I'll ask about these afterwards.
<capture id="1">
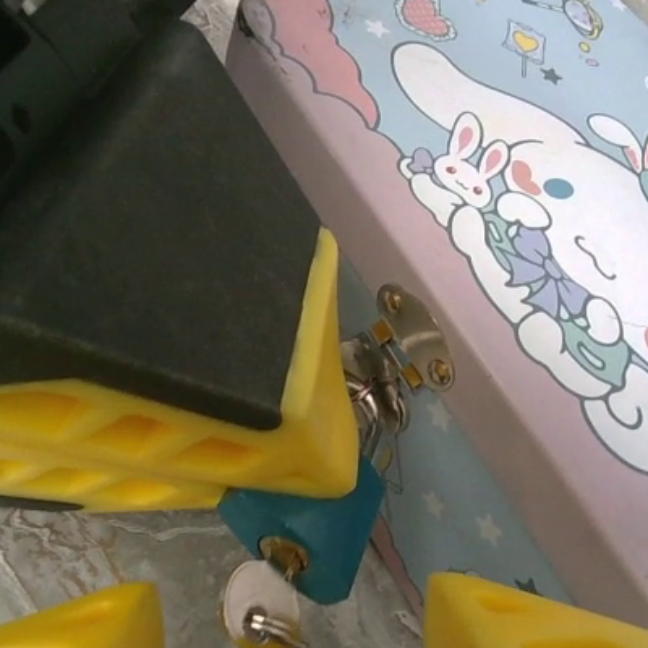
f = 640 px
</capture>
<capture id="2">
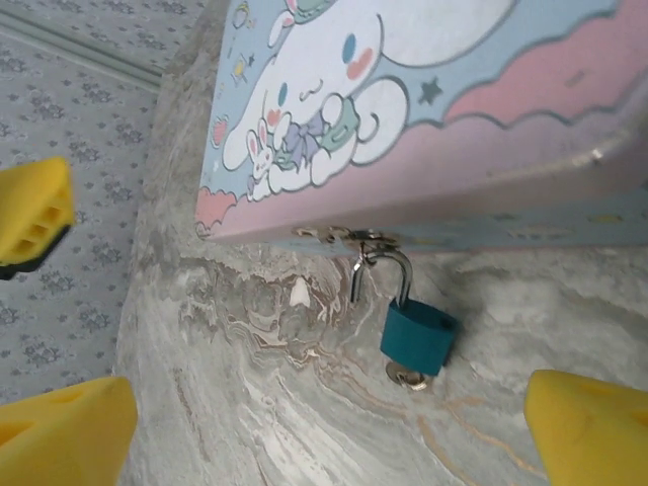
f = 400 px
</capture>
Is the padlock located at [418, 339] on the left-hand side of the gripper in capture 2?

no

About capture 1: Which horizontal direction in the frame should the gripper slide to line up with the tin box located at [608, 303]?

right

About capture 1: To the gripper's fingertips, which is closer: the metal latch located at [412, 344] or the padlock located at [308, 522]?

the padlock

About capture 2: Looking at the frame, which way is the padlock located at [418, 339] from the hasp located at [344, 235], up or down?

down

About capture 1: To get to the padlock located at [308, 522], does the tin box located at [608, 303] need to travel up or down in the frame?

down

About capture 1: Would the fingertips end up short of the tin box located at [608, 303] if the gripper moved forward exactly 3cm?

yes

